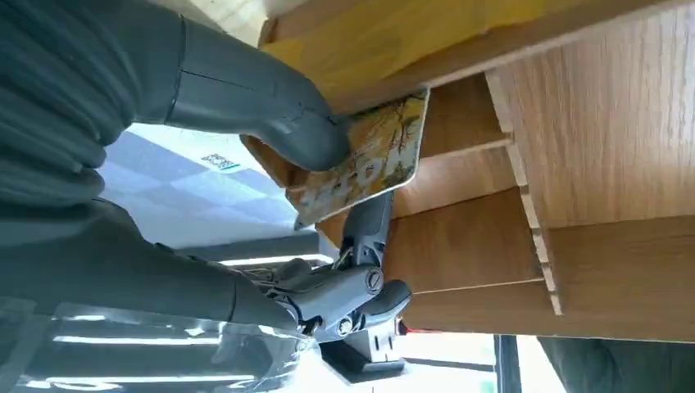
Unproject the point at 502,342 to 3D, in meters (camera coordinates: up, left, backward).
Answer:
(-1.194, -1.284, -2.923)

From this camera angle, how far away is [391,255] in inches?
9.10

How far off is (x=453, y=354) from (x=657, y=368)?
2893 mm

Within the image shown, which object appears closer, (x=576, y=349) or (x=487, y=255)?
(x=487, y=255)

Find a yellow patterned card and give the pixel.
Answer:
(378, 151)

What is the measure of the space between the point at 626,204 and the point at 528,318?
0.257 ft

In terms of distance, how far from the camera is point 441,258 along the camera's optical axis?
0.677 feet

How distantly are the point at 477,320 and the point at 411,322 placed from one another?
0.044 m

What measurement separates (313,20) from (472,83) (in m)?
0.075

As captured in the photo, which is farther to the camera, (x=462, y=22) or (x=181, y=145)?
(x=181, y=145)

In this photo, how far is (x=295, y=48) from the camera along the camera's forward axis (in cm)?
15.2

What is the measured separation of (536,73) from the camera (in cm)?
14.3

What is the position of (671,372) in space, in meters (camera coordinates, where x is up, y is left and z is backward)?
(-0.300, -0.561, -0.610)

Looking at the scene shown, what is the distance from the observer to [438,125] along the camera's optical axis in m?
0.130

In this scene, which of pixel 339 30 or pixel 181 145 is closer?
pixel 339 30

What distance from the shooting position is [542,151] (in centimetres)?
16.8

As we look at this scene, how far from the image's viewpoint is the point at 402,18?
0.401 feet

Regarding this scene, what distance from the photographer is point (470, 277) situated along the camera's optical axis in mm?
191
